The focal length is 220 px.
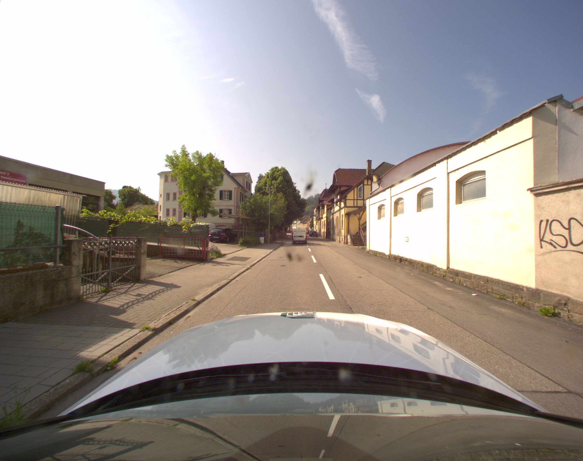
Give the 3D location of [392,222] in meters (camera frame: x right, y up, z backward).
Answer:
(5.20, 0.33, -11.67)

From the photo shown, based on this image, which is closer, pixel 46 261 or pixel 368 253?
pixel 46 261

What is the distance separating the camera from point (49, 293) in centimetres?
386

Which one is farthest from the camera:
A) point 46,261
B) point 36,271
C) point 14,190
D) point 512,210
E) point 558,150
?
point 14,190

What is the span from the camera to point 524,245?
467 centimetres

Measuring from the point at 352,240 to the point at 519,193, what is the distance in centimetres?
1994

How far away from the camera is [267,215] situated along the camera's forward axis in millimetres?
24283

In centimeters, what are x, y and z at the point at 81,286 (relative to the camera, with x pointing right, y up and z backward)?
(-432, -115, -442)

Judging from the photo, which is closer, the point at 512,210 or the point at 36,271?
the point at 36,271

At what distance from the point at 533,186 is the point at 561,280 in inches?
73.5

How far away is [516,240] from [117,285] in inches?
370

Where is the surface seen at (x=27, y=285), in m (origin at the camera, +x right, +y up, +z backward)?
(-4.37, -0.90, -3.55)

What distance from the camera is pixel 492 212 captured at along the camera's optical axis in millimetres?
5483

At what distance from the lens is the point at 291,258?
485 inches

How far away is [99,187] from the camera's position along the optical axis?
23.0m

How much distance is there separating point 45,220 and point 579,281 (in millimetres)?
9413

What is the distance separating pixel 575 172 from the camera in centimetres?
423

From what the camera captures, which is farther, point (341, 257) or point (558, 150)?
point (341, 257)

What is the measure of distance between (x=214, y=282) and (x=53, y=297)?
123 inches

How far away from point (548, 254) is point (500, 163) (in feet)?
7.51

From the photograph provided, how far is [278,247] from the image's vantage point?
21121mm

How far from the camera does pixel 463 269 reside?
6.45m

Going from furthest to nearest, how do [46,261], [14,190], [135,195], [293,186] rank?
[135,195] → [293,186] → [14,190] → [46,261]
